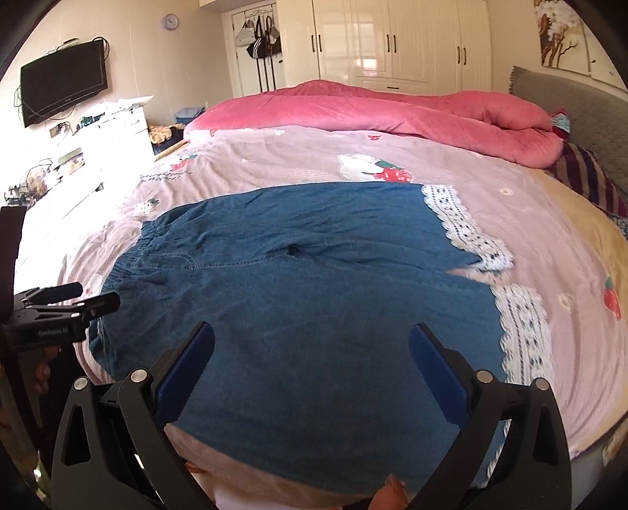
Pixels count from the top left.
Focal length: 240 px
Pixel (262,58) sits 239.7 cm from the camera.
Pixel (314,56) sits 192.8 cm from the camera.
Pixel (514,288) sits 17.7 cm from the camera.
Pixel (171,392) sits 6.0 cm from the camera.
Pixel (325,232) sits 28.6 cm from the camera.
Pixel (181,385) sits 6.8 cm from the camera.
